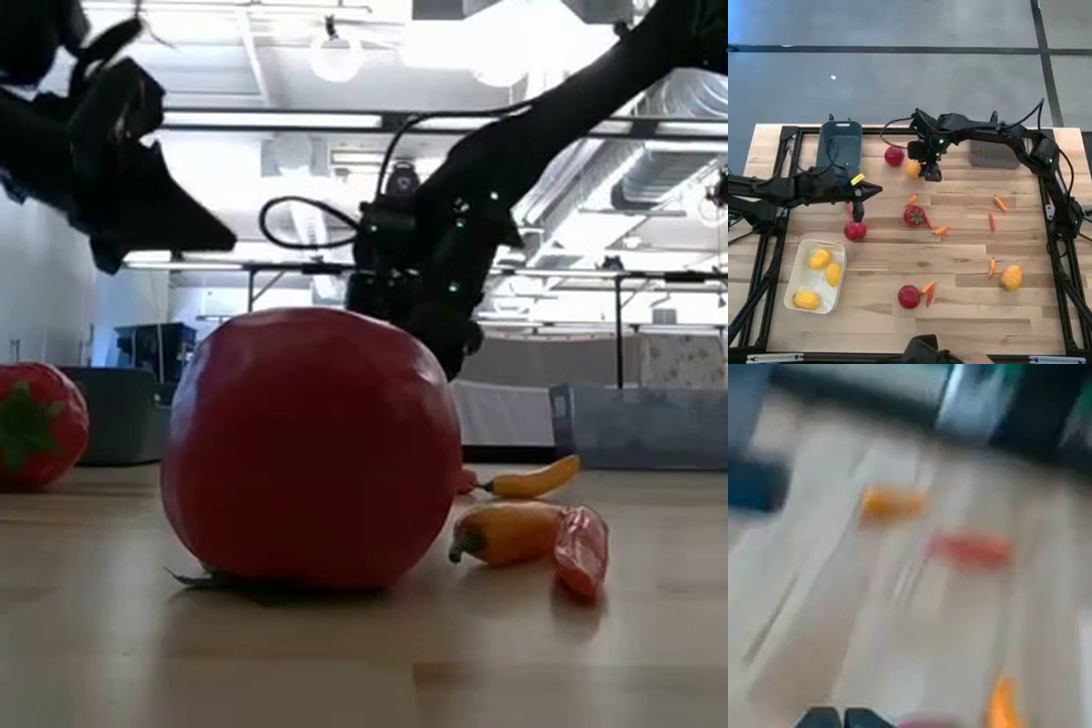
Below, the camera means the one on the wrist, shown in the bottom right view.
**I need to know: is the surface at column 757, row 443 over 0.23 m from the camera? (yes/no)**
Yes.

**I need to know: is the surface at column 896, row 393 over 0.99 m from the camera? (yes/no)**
No.

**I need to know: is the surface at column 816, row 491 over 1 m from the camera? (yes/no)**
No.

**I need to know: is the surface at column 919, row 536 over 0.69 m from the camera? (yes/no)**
No.

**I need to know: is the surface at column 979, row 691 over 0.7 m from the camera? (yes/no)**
No.

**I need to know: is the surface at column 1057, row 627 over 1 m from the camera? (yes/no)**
No.

